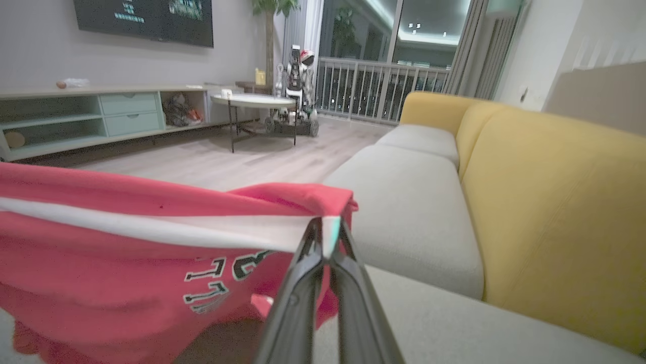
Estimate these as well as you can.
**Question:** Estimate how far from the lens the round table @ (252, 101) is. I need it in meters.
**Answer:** about 2.05 m

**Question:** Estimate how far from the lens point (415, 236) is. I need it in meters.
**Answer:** about 0.65 m

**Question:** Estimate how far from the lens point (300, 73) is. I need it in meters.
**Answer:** about 2.71 m

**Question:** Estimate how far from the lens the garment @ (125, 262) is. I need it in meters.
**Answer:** about 0.15 m

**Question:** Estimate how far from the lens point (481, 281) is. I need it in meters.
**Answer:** about 0.57 m

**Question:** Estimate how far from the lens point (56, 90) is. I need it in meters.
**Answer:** about 1.50 m

